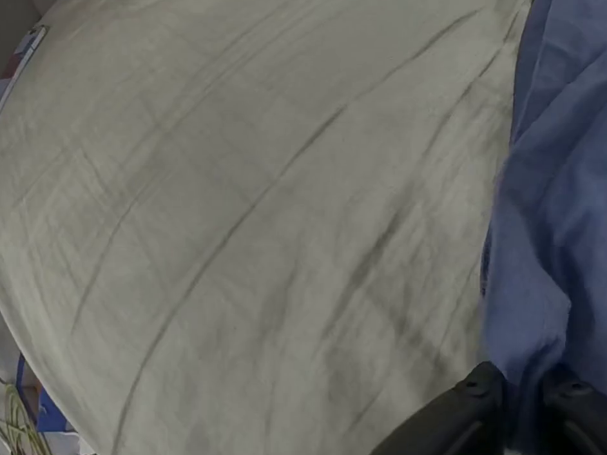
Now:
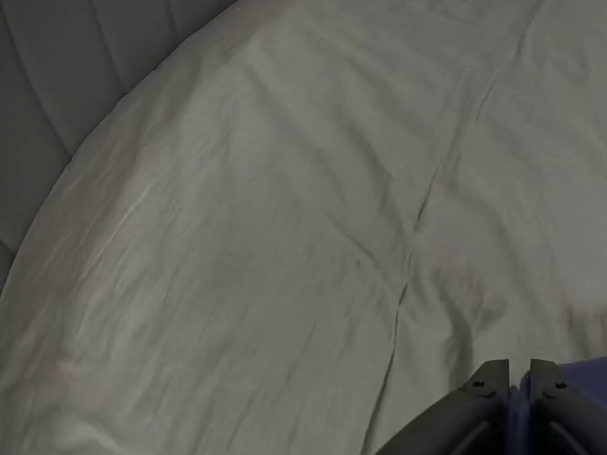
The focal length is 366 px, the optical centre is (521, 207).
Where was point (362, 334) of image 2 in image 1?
out of view
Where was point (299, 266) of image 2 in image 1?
out of view
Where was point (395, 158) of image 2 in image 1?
out of view
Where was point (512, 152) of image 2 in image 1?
out of view
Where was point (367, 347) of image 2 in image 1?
out of view
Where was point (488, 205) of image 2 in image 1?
out of view
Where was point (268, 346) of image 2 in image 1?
out of view
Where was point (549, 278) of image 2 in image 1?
out of view
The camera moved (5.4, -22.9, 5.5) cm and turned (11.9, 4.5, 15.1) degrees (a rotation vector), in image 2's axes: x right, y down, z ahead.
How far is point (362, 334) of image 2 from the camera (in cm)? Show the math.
Same point in image 1: out of view, so can't triangulate
Depth: about 21.1 cm
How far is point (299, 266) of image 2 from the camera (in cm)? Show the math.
Same point in image 1: out of view, so can't triangulate
Depth: about 23.0 cm
